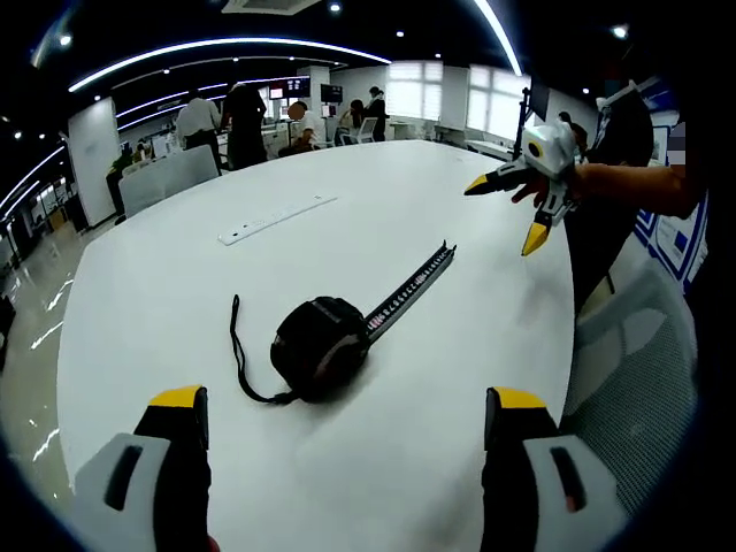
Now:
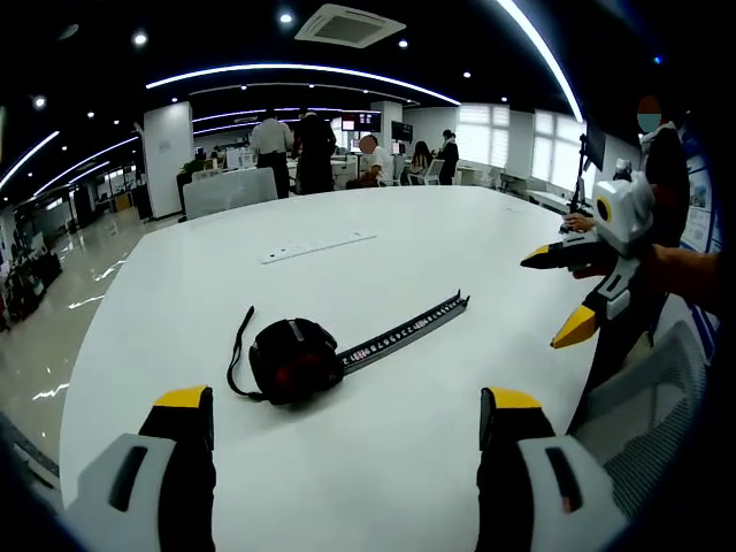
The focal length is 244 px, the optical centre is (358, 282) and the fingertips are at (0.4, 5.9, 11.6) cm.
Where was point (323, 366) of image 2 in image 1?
[360, 344]
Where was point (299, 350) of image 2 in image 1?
[336, 333]
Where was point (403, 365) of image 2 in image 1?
[417, 324]
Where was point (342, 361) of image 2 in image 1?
[366, 333]
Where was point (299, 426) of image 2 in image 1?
[346, 416]
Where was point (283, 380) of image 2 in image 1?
[323, 371]
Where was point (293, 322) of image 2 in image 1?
[316, 303]
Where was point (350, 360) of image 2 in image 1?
[368, 329]
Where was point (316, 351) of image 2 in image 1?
[354, 330]
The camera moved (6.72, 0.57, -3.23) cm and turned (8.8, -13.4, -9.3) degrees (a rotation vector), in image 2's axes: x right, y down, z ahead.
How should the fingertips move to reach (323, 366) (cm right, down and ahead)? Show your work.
Match in image 1: (360, 344)
Lens distortion: small
With the camera's turn undone = (360, 344) rotated by (-8.8, 13.4, 9.3) degrees = (406, 392)
Parallax in x = 406 − 323 = 83 px
Pixels from centre = 406 − 358 = 48 px
Depth = (focal length × move right − pixels from centre × move ahead) / parallax = (244 × 6.72 − 48 × (-3.23)) / 83 = (1639.68 − (-155.04)) / 83 = 1794.72 / 83 = 21.6 cm
Right of the camera ≈ -3.2 cm
Down from the camera ≈ 7.8 cm
Offset = (right, down, depth) − fingertips = (-3.2, 7.8, 21.6) − (0.4, 5.9, 11.6) = (-3.6, 1.9, 10.0) cm
Between the fingers? no
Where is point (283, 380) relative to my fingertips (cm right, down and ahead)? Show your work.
Match in image 1: (323, 371)
Lens distortion: small
With the camera's turn undone = (323, 371) rotated by (-8.8, 13.4, 9.3) degrees = (362, 412)
Parallax in x = 362 − 283 = 79 px
Pixels from centre = 362 − 358 = 4 px
Depth = (focal length × move right − pixels from centre × move ahead) / parallax = (244 × 6.72 − 4 × (-3.23)) / 79 = (1639.68 − (-12.92)) / 79 = 1652.6 / 79 = 20.9 cm
Right of the camera ≈ -7.0 cm
Down from the camera ≈ 9.2 cm
Offset = (right, down, depth) − fingertips = (-7.0, 9.2, 20.9) − (0.4, 5.9, 11.6) = (-7.4, 3.3, 9.3) cm
Between the fingers? no
